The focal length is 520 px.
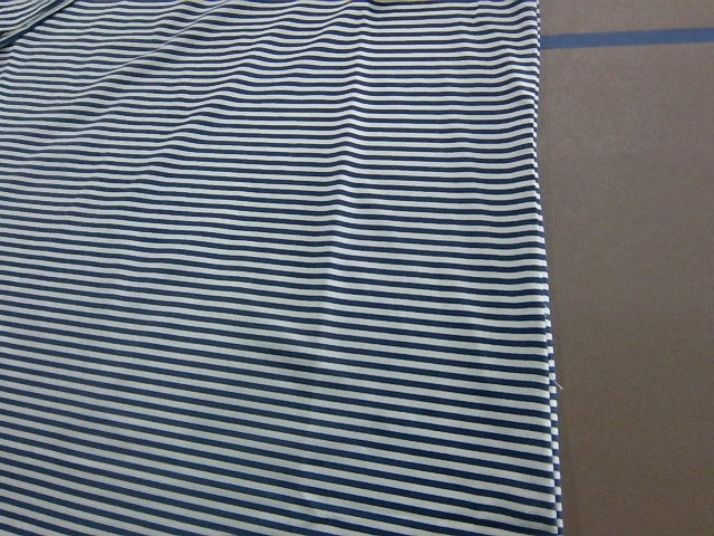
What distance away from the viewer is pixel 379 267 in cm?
28.5

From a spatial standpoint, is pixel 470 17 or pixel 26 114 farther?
pixel 26 114

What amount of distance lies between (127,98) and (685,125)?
354mm

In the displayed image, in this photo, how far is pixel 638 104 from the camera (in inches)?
11.36

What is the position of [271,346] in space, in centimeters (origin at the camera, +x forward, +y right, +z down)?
(27.9, -4.7, 4.4)

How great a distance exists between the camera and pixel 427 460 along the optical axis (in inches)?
9.66

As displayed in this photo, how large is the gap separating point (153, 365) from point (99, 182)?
0.444ft

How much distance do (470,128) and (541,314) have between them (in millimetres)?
117

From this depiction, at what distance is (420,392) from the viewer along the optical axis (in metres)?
0.26

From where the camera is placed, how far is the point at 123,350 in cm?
29.5

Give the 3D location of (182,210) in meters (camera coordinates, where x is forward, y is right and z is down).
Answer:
(0.321, -0.110, -0.035)

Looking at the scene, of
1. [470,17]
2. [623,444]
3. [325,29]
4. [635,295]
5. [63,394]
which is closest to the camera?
[623,444]

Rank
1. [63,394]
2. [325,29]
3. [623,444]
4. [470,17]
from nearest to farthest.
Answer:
1. [623,444]
2. [63,394]
3. [470,17]
4. [325,29]

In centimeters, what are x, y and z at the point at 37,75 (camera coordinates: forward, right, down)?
(39.2, -24.5, -14.6)

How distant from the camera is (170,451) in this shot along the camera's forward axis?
270mm

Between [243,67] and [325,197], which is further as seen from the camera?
[243,67]

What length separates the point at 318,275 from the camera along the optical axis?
0.29 m

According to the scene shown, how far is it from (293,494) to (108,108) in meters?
0.29

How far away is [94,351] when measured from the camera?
0.977 feet

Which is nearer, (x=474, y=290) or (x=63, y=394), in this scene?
(x=474, y=290)

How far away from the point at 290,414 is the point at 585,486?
0.14 metres

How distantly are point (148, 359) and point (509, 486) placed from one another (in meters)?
0.20

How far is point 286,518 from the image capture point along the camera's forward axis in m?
0.25
